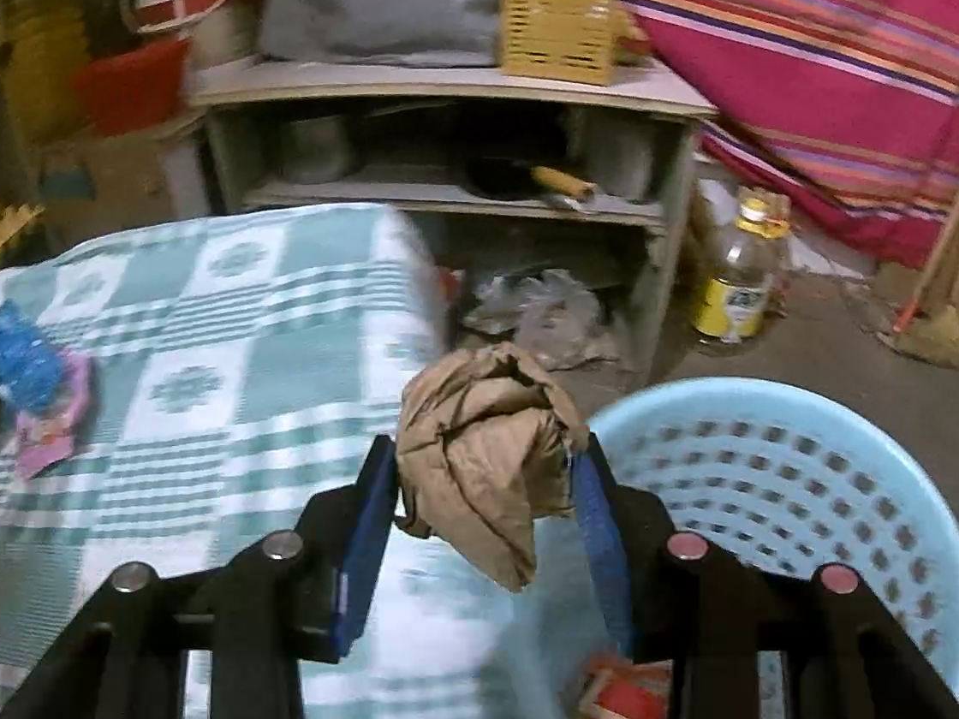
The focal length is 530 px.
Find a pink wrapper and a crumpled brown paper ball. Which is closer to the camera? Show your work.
Pink wrapper: at (57, 419), depth ~ 25.5 cm
Crumpled brown paper ball: at (485, 441), depth ~ 10.7 cm
Compare the depths: 10.7 < 25.5
Closer: crumpled brown paper ball
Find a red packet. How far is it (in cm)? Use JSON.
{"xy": [622, 715], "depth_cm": 28.4}
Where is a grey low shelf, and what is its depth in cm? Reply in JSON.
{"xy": [447, 90], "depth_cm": 65.7}
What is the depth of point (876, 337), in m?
1.097
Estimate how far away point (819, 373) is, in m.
1.001
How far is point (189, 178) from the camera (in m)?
0.702
